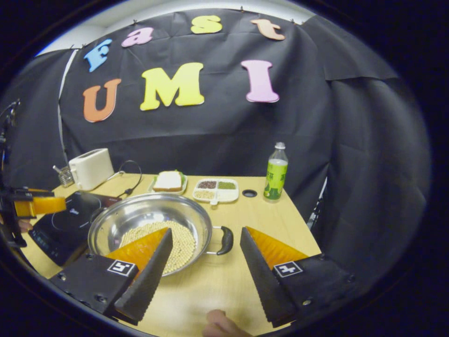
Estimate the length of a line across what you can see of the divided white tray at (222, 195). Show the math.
Physical span ≈ 15.9 cm
Edge pixels: (193, 191), (238, 191)
Apparent span = 238 - 193 = 45 px
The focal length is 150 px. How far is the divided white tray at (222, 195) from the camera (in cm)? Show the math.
Distance from the camera = focal length * physical span / apparent span = 150 * 15.9 / 45 = 53.0 cm
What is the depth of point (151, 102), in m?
0.678
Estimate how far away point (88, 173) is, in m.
0.512
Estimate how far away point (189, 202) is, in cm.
36.1
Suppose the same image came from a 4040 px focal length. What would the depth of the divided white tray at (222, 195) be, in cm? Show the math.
Distance from the camera = focal length * physical span / apparent span = 4040 * 15.9 / 45 = 1427.5 cm
